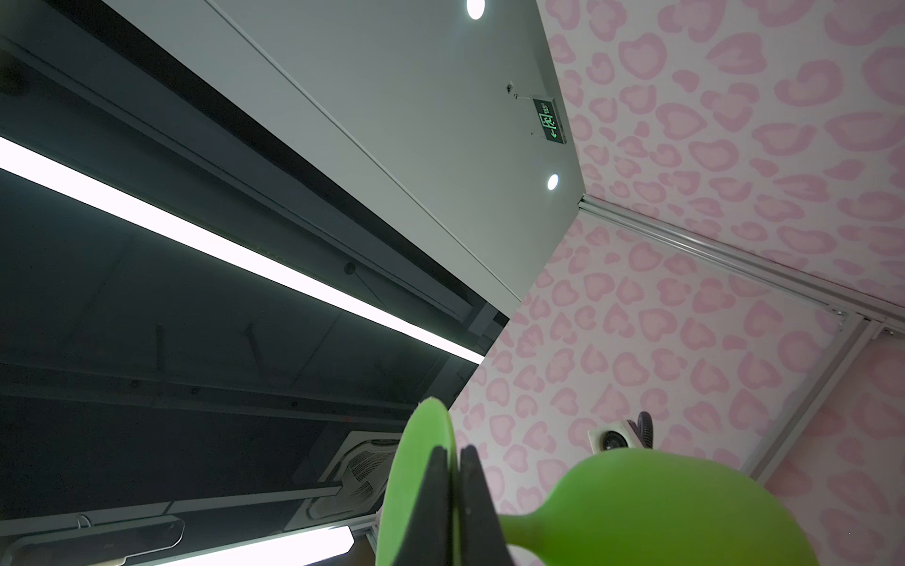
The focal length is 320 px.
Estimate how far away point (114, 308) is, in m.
1.869
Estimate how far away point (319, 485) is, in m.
2.466
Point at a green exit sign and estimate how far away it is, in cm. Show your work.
Location: (545, 107)
Edge pixels: (542, 100), (556, 142)
Apparent size = √((556 - 542)² + (142 - 100)²) = 44 px
Actual size ≈ 27.5 cm
Depth = focal length × actual size / apparent size = 320 × 27.5 / 44 = 200.0 cm
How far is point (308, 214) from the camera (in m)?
1.989
